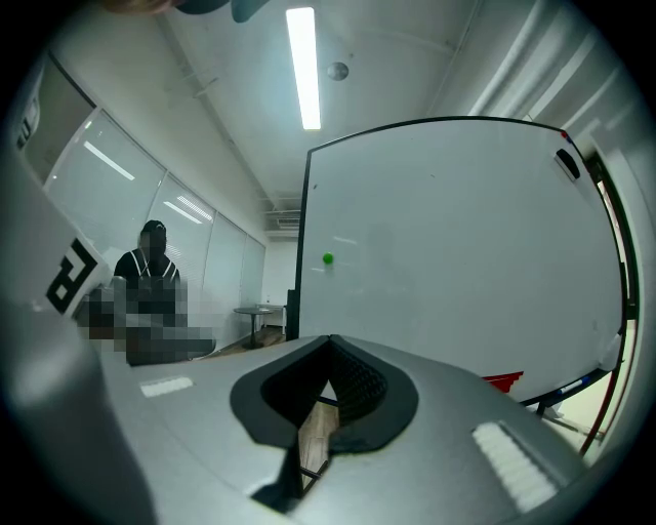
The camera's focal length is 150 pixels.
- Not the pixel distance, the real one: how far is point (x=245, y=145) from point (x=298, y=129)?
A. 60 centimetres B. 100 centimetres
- B
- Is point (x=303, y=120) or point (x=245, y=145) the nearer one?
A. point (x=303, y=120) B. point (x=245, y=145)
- A
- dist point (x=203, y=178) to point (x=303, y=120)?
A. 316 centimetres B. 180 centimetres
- B
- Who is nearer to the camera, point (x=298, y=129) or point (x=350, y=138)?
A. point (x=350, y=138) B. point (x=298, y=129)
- A
